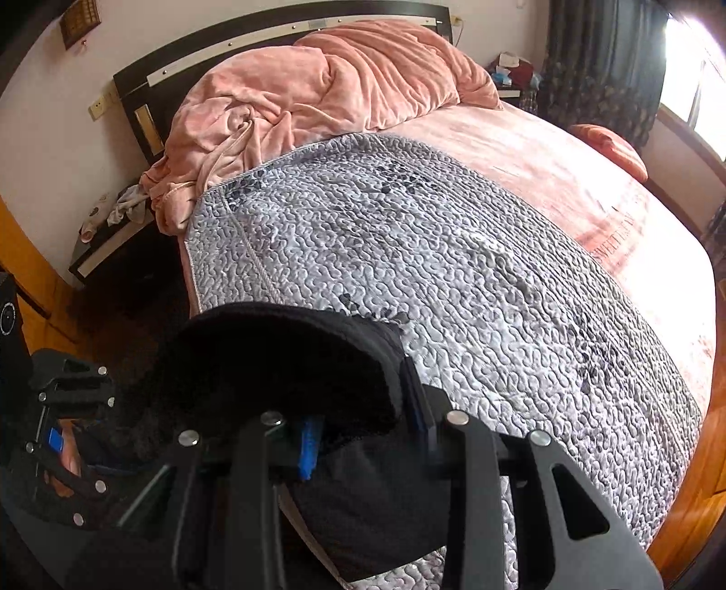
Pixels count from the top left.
Along the camera's viewing axis, the spot at (409, 347) is forty-four centimetres out.
Looking through the camera, the spot at (200, 474) is about five centimetres away.
From the look of it, the spot at (569, 411) is thirty-four centimetres from the camera.
